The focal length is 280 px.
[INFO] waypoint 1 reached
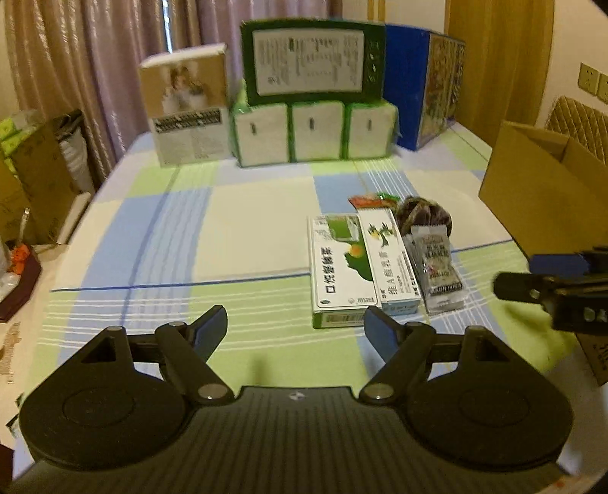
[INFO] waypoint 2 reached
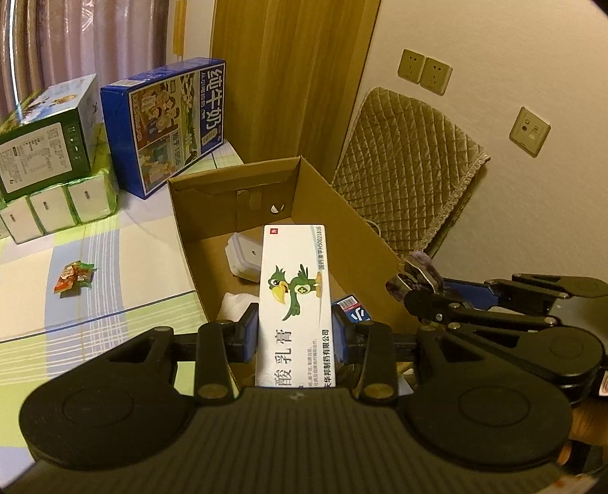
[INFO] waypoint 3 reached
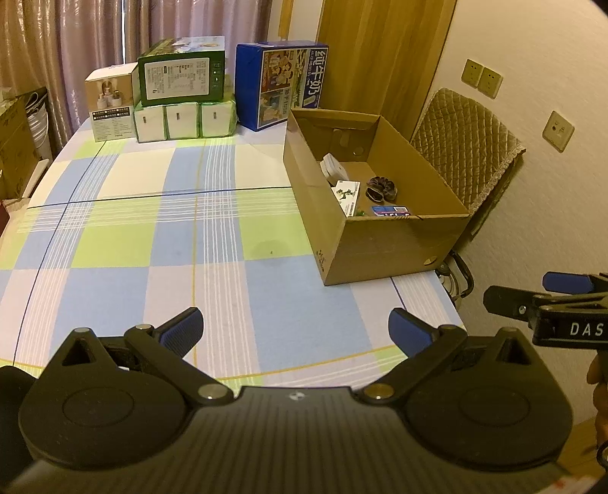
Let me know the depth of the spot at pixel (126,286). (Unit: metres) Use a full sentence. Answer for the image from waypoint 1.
The range from the camera to the spot at pixel (126,286) is 0.265 m.
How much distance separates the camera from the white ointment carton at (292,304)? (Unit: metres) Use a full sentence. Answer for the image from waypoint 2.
The z-distance from the camera to the white ointment carton at (292,304) is 0.145 m.
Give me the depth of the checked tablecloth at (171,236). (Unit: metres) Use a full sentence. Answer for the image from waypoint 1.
Along the camera's viewing axis, the checked tablecloth at (171,236) is 0.319 m out.
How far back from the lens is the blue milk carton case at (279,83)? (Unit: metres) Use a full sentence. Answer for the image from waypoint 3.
Seen from the camera, the blue milk carton case at (279,83) lies at a depth of 0.655 m.
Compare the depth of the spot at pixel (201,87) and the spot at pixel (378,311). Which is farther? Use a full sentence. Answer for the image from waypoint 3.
Between the spot at pixel (201,87) and the spot at pixel (378,311), the object deeper in the scene is the spot at pixel (201,87).
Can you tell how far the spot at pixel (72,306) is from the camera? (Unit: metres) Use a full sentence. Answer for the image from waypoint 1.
The depth of the spot at pixel (72,306) is 0.240 m.
